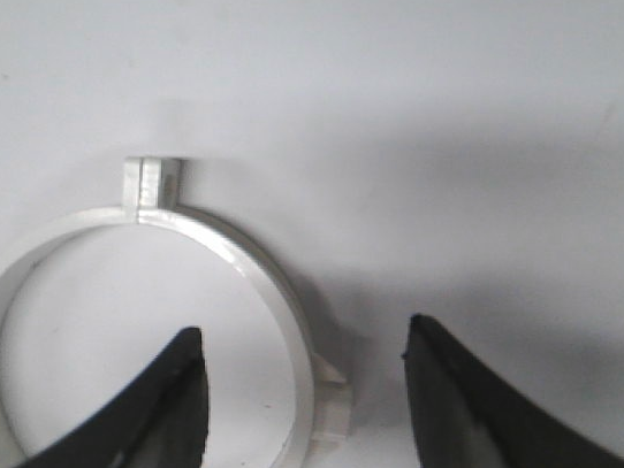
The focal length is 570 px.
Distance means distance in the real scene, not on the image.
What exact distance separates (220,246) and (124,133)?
56mm

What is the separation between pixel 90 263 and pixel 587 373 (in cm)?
17.2

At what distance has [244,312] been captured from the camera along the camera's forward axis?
0.648 feet

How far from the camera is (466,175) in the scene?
189 millimetres

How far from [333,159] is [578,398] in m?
0.114

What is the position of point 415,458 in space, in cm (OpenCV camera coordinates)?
(3.5, 7.7, 19.9)

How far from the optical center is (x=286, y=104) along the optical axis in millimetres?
189

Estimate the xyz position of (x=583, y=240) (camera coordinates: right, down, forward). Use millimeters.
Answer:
(89, 2, 189)

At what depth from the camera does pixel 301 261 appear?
0.194m

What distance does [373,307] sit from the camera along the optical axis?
0.638 ft

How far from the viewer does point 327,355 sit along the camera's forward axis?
0.646 feet

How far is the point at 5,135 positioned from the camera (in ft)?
0.643

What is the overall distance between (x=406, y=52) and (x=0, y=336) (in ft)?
0.549

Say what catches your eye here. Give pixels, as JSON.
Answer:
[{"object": "ring", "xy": [271, 283]}]

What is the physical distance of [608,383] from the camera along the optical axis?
0.634 ft
